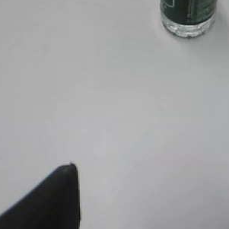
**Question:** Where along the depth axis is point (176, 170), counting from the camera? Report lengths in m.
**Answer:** 0.337

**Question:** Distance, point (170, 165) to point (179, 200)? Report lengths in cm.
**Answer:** 3.2

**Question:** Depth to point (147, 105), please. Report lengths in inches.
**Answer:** 14.4

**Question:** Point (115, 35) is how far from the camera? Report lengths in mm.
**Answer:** 403

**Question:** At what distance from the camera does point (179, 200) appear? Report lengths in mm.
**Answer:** 326

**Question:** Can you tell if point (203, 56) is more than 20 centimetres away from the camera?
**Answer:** Yes.

